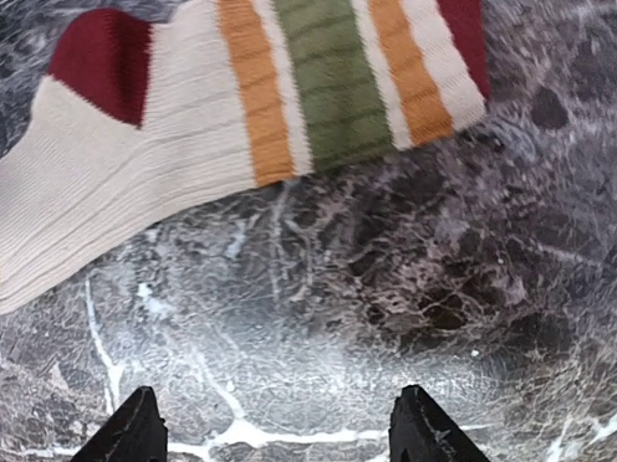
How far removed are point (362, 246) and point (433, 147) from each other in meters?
0.045

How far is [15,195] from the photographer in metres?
0.181

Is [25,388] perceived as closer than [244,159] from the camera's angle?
No

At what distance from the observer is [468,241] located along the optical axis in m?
0.149

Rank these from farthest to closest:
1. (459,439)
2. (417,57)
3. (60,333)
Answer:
(60,333) → (417,57) → (459,439)

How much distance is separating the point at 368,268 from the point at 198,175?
74mm

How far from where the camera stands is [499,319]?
0.148m

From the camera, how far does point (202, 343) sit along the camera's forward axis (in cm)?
16.9

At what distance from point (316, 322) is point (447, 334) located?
5.0 centimetres

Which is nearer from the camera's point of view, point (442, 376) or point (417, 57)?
point (417, 57)

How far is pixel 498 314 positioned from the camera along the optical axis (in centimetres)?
14.8

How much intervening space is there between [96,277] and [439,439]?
0.161 meters

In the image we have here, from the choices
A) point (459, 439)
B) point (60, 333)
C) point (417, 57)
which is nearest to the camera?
point (459, 439)

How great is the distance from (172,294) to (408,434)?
11.8 cm

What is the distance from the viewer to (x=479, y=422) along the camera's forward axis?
151 mm

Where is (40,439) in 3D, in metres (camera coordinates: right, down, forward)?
(-0.152, 0.123, 0.192)

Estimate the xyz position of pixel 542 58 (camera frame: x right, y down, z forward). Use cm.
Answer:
(9.1, -6.5, 13.8)

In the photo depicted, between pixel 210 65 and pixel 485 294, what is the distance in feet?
0.442

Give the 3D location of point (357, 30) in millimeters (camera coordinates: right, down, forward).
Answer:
(18, -71, 140)

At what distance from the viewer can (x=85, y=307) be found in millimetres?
179

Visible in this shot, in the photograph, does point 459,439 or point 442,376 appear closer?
point 459,439

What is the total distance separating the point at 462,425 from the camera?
15.3cm

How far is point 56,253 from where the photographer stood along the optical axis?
0.174 metres
